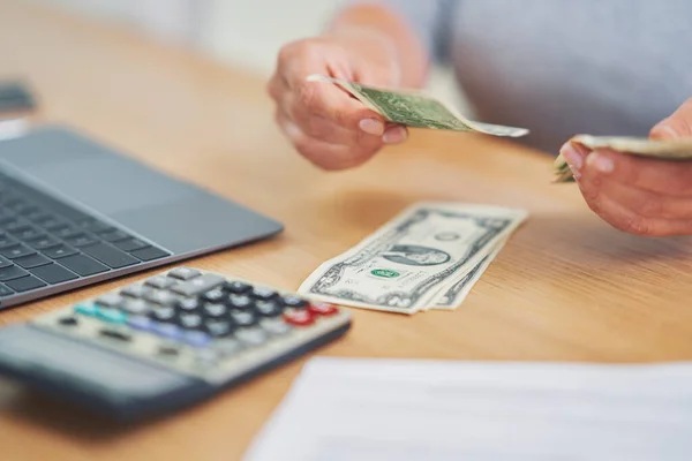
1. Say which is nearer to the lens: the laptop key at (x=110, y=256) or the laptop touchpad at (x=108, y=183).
the laptop key
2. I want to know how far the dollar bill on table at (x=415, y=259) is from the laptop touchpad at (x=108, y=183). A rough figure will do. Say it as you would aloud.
twenty centimetres
